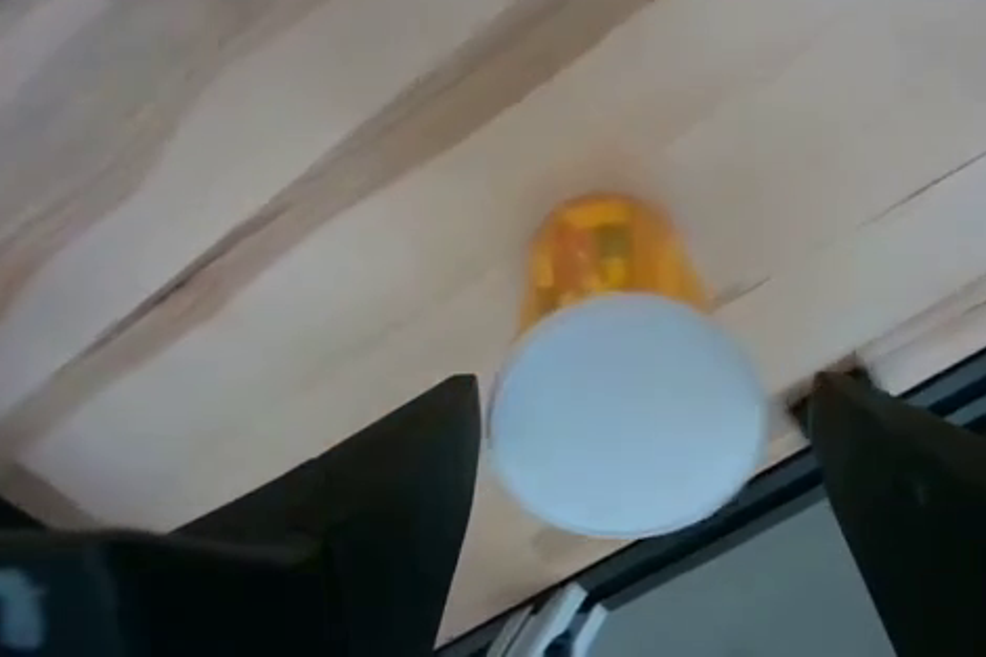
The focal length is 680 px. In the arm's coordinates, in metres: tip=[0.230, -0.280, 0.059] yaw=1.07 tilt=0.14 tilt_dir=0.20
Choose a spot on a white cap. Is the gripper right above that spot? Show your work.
White cap: at (632, 408)
Going straight down, the gripper lands at: (653, 399)
Error right in the image ≈ -0.004 m
Error up in the image ≈ -0.001 m
Image right, in the arm's axes = (cos(yaw), sin(yaw)) = (cos(1.07), sin(1.07)) = (0.480, 0.877)
Image up, in the arm's axes = (-sin(yaw), cos(yaw)) = (-0.877, 0.480)
Move = error right × image right + error up × image up = -0.004 × (0.480, 0.877) + (-0.001) × (-0.877, 0.480) = (-0.001, -0.004) m
New position = tip + move = (0.230, -0.280) + (-0.001, -0.004) = (0.229, -0.284) m
Distance to move = √((-0.001)² + (-0.004)²) = 0.004 m
Lined up (within 0.02 m)? 0.004 < 0.02, so yes
